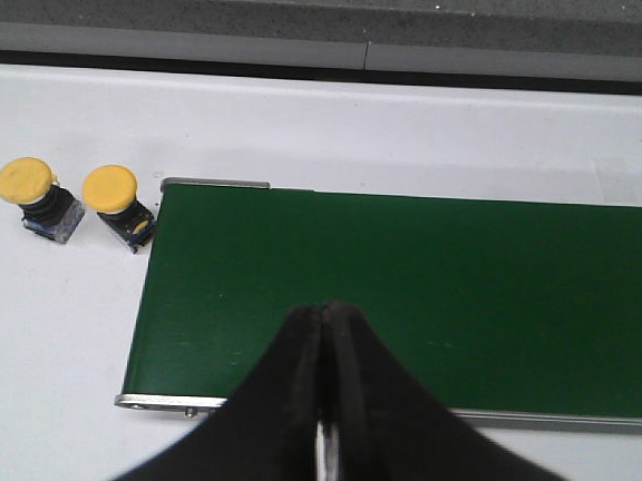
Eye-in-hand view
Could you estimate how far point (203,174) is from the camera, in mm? 477 mm
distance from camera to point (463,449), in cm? 6.6 cm
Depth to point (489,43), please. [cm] 47.0 cm
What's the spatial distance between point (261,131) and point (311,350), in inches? 16.6 in
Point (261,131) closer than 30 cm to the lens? no
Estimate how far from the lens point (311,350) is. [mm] 98 mm
